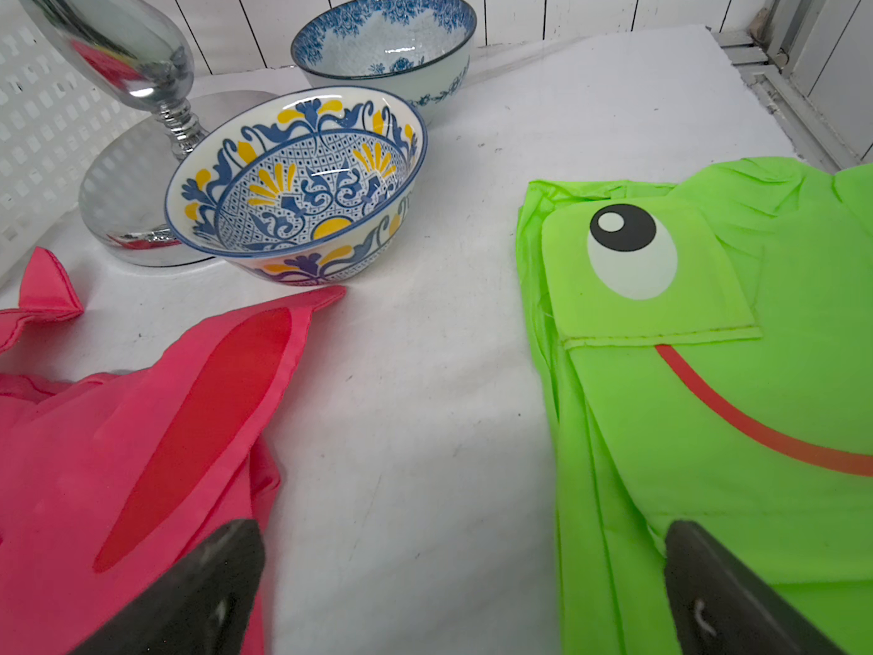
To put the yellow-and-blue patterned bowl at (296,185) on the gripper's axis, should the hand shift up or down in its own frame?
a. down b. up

b

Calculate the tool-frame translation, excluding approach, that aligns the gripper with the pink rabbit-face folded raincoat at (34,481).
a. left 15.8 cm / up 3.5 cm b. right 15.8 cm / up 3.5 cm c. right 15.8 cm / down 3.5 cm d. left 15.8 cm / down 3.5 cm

d

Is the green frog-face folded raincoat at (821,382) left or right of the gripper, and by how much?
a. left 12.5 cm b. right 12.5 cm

b

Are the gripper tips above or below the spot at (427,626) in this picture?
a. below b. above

b

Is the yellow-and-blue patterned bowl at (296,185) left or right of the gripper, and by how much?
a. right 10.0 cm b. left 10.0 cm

b

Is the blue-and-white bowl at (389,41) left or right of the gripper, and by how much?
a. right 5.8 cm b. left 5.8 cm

b

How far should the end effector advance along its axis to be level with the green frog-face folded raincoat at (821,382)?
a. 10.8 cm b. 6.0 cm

b

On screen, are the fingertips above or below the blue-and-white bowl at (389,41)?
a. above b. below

b

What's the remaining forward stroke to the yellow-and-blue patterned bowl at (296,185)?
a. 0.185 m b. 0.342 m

a

